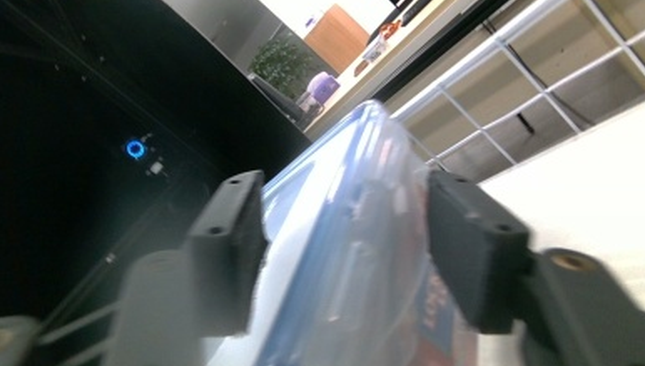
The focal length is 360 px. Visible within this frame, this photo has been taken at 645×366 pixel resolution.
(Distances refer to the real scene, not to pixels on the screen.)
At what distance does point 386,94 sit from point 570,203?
0.984 meters

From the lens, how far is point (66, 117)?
4.011ft

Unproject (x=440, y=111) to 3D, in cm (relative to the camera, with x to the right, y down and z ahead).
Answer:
(45.2, -27.7, 140.1)

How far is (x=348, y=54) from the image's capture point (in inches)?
138.50

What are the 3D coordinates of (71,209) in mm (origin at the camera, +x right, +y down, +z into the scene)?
(-828, 88, 1170)

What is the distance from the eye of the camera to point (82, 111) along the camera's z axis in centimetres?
126.2

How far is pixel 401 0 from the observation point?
1.531m

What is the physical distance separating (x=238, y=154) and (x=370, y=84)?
1.864ft

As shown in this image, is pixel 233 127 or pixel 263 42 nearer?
pixel 233 127

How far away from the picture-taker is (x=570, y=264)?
71 mm

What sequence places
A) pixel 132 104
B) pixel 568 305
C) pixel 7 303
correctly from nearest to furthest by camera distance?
pixel 568 305
pixel 7 303
pixel 132 104

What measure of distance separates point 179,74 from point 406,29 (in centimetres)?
84.7

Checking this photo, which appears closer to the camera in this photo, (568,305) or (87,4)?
(568,305)

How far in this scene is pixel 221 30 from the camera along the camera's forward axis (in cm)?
448.3

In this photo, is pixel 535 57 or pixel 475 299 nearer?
pixel 475 299

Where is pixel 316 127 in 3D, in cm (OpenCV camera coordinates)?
(-2.6, -24.0, 157.2)

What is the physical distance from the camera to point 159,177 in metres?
1.371

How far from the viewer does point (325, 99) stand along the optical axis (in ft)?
5.868

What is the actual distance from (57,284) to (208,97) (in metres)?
0.768

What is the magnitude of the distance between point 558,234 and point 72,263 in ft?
4.479

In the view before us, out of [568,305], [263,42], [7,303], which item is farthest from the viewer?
[263,42]

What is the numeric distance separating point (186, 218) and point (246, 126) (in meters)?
0.432

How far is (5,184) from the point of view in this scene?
107.2 centimetres
